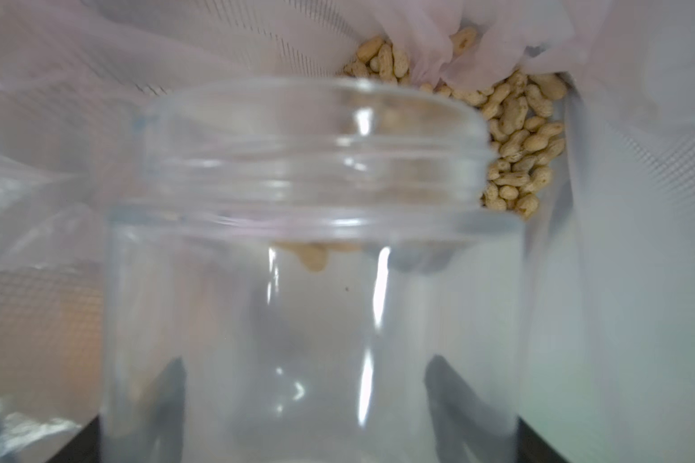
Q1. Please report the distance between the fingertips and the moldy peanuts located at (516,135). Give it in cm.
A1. 21.4

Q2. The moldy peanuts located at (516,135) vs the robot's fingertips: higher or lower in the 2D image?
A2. higher

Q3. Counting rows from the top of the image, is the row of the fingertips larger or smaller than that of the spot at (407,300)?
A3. larger

